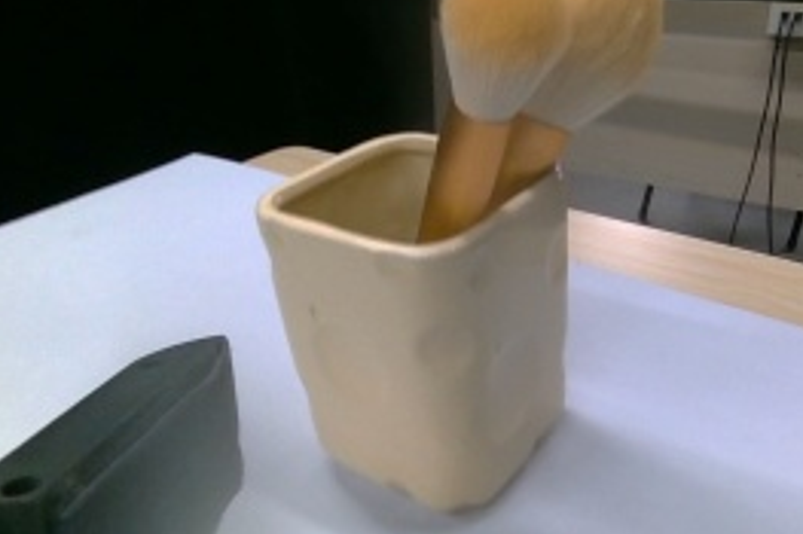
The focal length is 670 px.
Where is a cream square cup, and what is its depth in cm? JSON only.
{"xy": [425, 324], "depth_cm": 18.4}
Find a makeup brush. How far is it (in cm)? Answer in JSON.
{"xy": [502, 16], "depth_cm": 14.6}
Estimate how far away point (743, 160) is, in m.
1.39
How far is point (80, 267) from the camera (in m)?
0.42
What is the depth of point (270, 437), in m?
0.28
